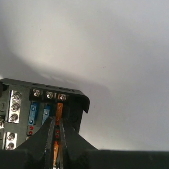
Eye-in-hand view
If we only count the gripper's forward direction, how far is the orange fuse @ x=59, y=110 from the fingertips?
Looking down the gripper's axis, the fingertips are behind the orange fuse @ x=59, y=110 by 1.3 centimeters.

